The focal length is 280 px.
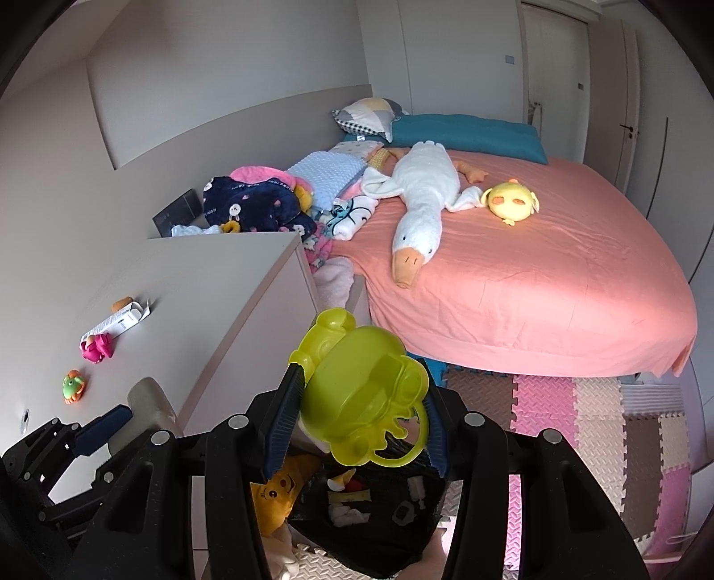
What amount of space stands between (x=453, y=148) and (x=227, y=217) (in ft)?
4.85

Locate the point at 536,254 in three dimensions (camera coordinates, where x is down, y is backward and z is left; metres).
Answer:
(-0.146, -0.726, -0.567)

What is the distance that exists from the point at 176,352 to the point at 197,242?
0.27 meters

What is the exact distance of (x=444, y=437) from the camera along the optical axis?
72 millimetres

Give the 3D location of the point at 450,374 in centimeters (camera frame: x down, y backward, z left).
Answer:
(28.1, -98.0, -35.9)

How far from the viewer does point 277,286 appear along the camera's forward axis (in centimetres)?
37.7

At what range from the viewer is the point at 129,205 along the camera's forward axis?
0.48m

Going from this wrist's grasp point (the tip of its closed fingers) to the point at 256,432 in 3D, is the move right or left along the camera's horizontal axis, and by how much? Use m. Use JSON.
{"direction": "left", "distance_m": 0.031}

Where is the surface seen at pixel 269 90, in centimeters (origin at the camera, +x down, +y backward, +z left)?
(-91.0, -88.6, 38.0)

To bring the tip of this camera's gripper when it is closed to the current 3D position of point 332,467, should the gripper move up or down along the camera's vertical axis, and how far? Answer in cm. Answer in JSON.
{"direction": "down", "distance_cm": 44.2}

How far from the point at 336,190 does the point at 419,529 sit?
1079mm

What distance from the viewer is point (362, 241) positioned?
32.96 inches

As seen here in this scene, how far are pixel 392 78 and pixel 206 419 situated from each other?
2929 millimetres

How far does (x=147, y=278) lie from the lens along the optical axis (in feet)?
1.33

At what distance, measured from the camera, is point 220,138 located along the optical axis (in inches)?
28.45

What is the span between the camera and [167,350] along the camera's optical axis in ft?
0.91

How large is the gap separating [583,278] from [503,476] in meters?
0.89

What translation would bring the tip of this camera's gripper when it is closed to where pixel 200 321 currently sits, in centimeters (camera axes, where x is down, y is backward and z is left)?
(-1.1, -17.6, 19.9)

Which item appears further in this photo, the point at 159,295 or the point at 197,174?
the point at 197,174

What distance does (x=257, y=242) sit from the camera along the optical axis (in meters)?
0.41

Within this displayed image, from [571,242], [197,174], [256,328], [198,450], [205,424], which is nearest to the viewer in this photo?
[198,450]

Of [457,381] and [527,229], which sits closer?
[527,229]

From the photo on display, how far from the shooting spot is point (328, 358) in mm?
106

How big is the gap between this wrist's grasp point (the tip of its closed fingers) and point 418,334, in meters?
0.80

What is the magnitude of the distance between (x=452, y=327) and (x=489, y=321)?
0.12 m

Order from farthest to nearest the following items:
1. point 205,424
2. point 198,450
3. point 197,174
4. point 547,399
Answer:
point 547,399, point 197,174, point 205,424, point 198,450

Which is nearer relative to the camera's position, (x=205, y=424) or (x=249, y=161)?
(x=205, y=424)
